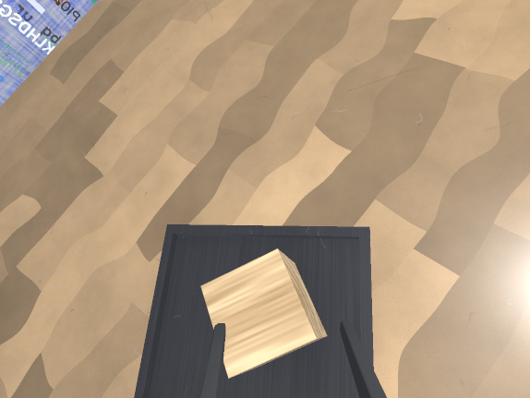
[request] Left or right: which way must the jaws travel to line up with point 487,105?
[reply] right
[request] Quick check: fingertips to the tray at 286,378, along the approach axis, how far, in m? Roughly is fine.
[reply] 0.05 m
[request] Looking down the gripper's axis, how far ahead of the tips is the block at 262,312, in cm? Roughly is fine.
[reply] 4 cm
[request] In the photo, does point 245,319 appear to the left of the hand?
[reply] yep
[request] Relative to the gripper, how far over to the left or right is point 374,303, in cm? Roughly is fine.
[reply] right by 7 cm
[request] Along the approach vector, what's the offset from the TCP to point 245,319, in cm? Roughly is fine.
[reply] 4 cm
